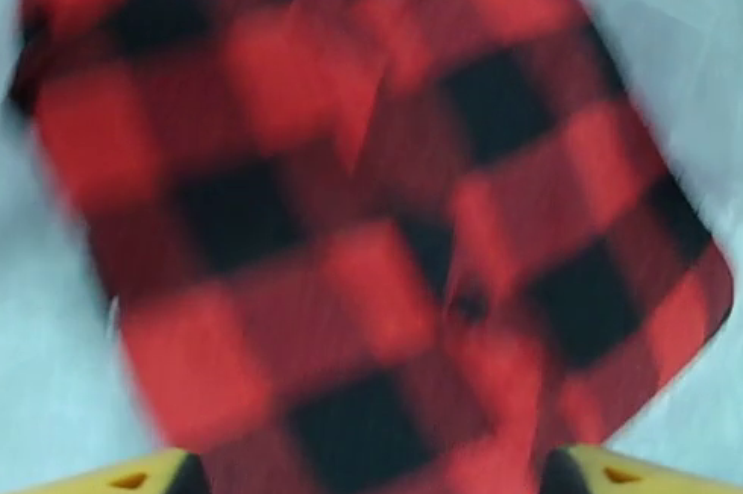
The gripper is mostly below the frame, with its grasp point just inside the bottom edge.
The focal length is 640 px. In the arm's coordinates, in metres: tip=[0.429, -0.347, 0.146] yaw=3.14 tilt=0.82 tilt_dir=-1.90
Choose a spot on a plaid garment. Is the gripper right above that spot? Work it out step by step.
Plaid garment: at (404, 253)
Going straight down, the gripper lands at: (283, 414)
Gap right in the image ≈ 0.039 m
Gap up in the image ≈ 0.050 m
Image right, in the arm's axes = (cos(yaw), sin(yaw)) = (cos(3.14), sin(3.14)) = (-1.000, 0.002)
Image up, in the arm's axes = (-sin(yaw), cos(yaw)) = (-0.002, -1.000)
Move = gap right × image right + gap up × image up = 0.039 × (-1.000, 0.002) + 0.050 × (-0.002, -1.000) = (-0.039, -0.050) m
New position = tip + move = (0.429, -0.347) + (-0.039, -0.050) = (0.390, -0.397) m
Length of the move = √((-0.039)² + (-0.050)²) = 0.063 m
Lined up (within 0.02 m)? 0.063 ≥ 0.02, so no
